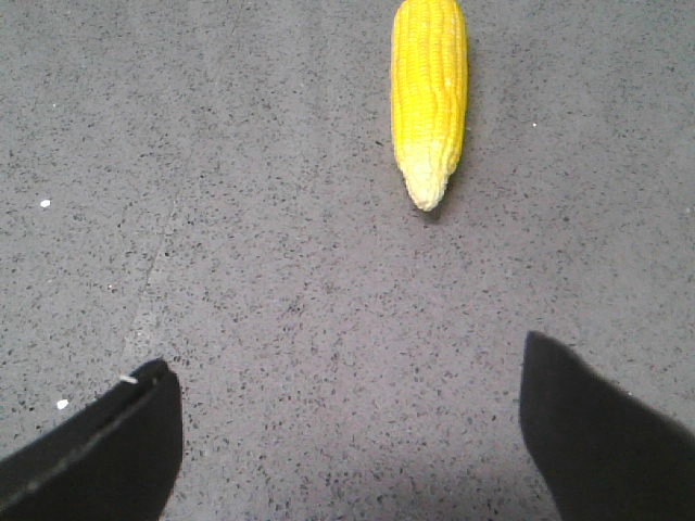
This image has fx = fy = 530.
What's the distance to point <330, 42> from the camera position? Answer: Depth: 42.4 centimetres.
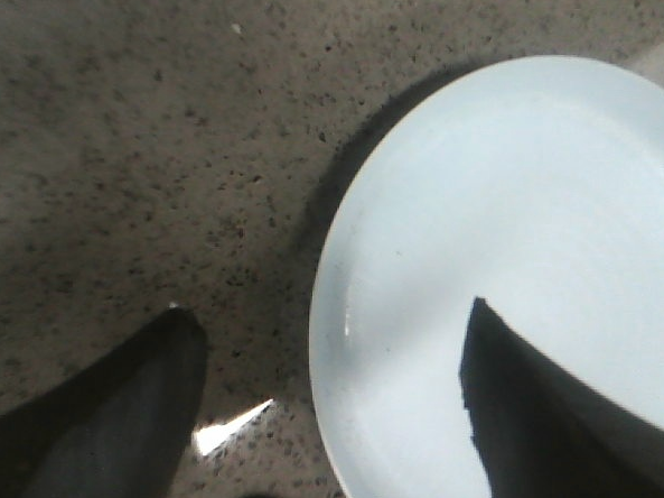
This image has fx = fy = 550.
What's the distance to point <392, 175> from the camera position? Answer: Depth: 18.4 centimetres.
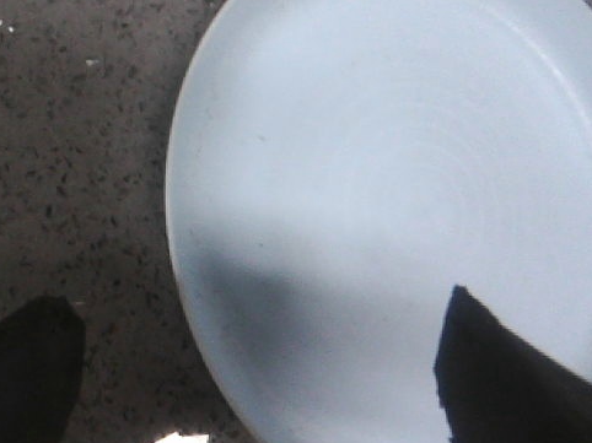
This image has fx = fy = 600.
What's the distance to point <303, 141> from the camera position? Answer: Depth: 20.1 centimetres.
